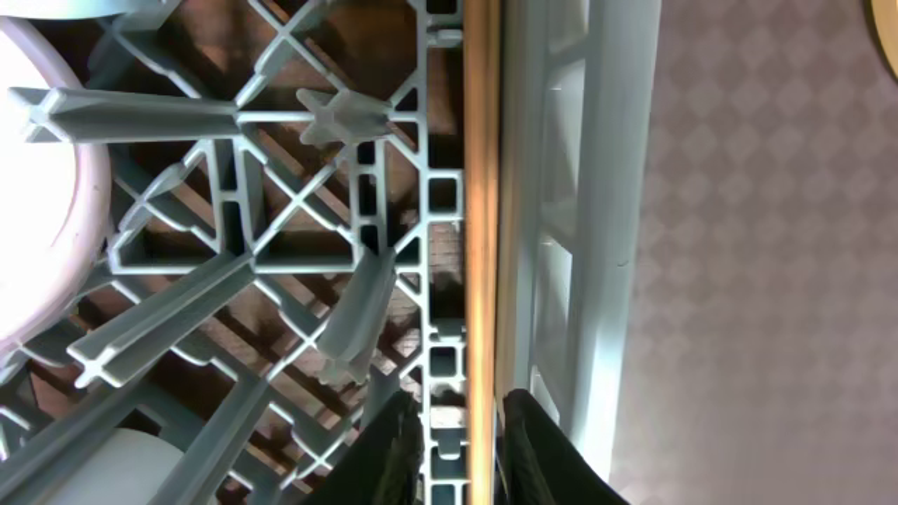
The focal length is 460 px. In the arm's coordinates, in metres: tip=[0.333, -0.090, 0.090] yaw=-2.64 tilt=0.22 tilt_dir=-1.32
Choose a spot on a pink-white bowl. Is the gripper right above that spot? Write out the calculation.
Pink-white bowl: pixel (34, 183)
Spot straight below the gripper: (437, 283)
Error right in the image ≈ -0.094 m
Error up in the image ≈ 0.046 m
Image right, in the arm's axes = (cos(yaw), sin(yaw)) = (cos(-2.64), sin(-2.64)) = (-0.877, -0.481)
Image up, in the arm's axes = (-sin(yaw), cos(yaw)) = (0.481, -0.877)
Move = error right × image right + error up × image up = -0.094 × (-0.877, -0.481) + 0.046 × (0.481, -0.877) = (0.105, 0.005) m
New position = tip + move = (0.333, -0.090) + (0.105, 0.005) = (0.438, -0.085) m
Distance to move = √(0.105² + 0.005²) = 0.105 m
Lined up (within 0.02 m)? 0.105 ≥ 0.02, so no
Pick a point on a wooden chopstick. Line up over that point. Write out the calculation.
Wooden chopstick: pixel (481, 183)
Spot straight below the gripper: (437, 283)
Error right in the image ≈ 0.015 m
Error up in the image ≈ 0.042 m
Image right, in the arm's axes = (cos(yaw), sin(yaw)) = (cos(-2.64), sin(-2.64)) = (-0.877, -0.481)
Image up, in the arm's axes = (-sin(yaw), cos(yaw)) = (0.481, -0.877)
Move = error right × image right + error up × image up = 0.015 × (-0.877, -0.481) + 0.042 × (0.481, -0.877) = (0.007, -0.044) m
New position = tip + move = (0.333, -0.090) + (0.007, -0.044) = (0.340, -0.134) m
Distance to move = √(0.007² + (-0.044)²) = 0.045 m
Lined up already (within 0.02 m)? 0.045 ≥ 0.02, so no
